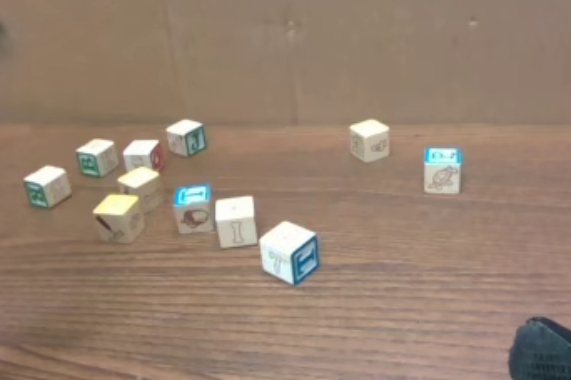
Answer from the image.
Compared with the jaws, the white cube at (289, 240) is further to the right in the image.
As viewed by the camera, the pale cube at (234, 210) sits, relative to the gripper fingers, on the left.
